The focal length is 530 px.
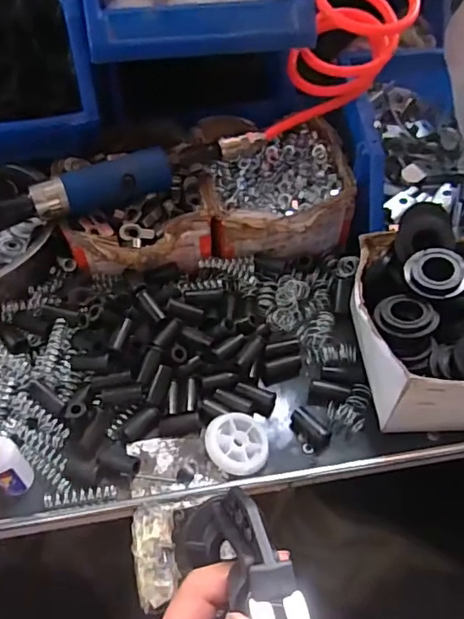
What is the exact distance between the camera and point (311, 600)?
1.828 feet

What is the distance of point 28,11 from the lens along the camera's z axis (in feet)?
1.646

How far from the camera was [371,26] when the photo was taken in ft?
1.642

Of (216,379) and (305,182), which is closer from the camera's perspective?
(216,379)

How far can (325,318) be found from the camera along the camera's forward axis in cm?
48.4

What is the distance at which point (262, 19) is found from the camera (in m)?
0.477

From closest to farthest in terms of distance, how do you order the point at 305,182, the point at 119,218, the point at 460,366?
the point at 460,366
the point at 119,218
the point at 305,182

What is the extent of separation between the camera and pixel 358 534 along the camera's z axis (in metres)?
0.598

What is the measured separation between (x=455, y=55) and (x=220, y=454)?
0.383m

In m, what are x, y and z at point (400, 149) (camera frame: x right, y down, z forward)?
(0.179, -0.170, 0.587)

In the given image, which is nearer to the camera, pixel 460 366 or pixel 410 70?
pixel 460 366

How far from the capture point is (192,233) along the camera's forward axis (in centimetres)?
48.3

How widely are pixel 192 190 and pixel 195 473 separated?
27.3 cm

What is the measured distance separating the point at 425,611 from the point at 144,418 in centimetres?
38.5

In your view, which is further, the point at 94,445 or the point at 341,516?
the point at 341,516

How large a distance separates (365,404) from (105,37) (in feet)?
1.218

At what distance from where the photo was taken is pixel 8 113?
0.508m

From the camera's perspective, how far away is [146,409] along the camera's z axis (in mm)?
427

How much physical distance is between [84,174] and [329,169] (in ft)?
0.807

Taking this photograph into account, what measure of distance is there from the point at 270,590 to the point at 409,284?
277 mm

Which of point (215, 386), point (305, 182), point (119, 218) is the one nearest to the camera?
point (215, 386)

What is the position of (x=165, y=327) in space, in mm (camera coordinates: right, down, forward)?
(-59, 16, 459)

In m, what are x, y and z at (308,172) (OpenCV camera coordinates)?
(0.079, -0.143, 0.568)
